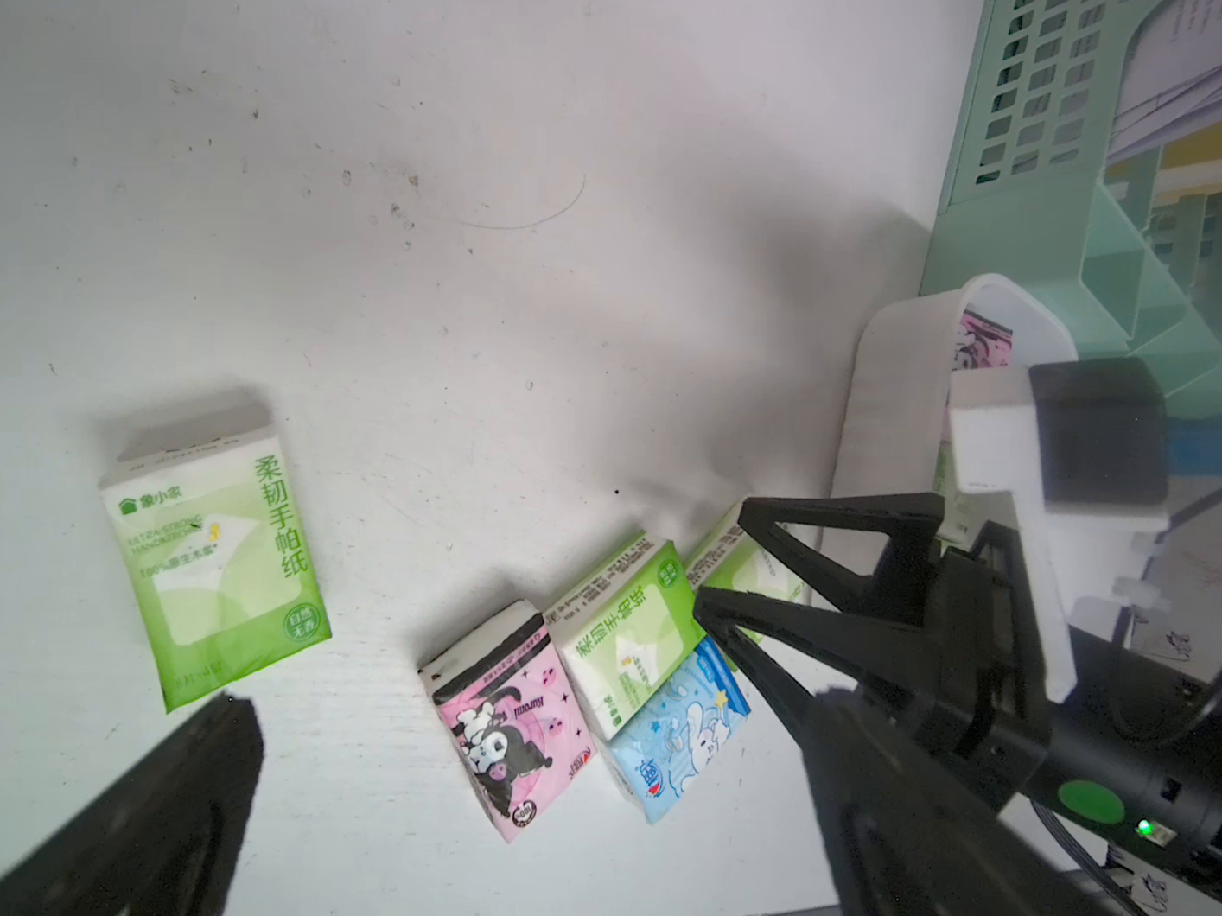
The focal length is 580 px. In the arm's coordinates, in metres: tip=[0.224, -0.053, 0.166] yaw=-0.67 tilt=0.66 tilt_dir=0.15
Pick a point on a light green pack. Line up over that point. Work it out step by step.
Light green pack: at (203, 511)
Spot straight below the gripper: (350, 523)
Gap right in the image ≈ -0.051 m
Gap up in the image ≈ 0.014 m
Image right, in the arm's axes = (cos(yaw), sin(yaw)) = (cos(-0.67), sin(-0.67)) = (0.784, -0.621)
Image up, in the arm's axes = (-sin(yaw), cos(yaw)) = (0.621, 0.784)
Move = gap right · image right + gap up · image up = -0.051 · (0.784, -0.621) + 0.014 · (0.621, 0.784) = (-0.031, 0.043) m
Target = tip + move = (0.224, -0.053) + (-0.031, 0.043) = (0.193, -0.010) m
Distance to move = √((-0.031)² + 0.043²) = 0.053 m
Lined up already (within 0.02 m)? 0.053 ≥ 0.02, so no
